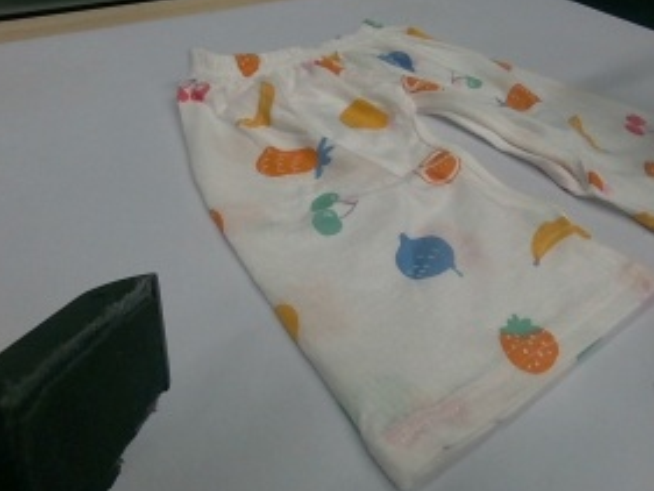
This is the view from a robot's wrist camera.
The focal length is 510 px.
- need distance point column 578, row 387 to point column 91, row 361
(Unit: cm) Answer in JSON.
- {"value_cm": 17.0}
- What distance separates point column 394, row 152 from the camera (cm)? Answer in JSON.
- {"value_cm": 28.2}
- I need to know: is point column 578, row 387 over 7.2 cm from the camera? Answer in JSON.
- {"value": true}
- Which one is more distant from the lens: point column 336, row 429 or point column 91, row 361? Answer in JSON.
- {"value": "point column 336, row 429"}
